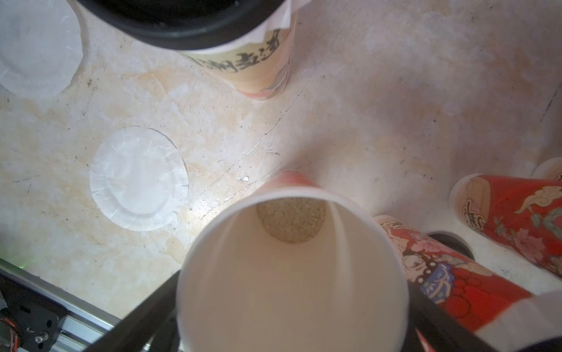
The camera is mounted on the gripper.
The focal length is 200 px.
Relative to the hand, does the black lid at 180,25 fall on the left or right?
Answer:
The answer is left.
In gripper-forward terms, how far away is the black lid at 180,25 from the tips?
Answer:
Around 0.8 centimeters to go.
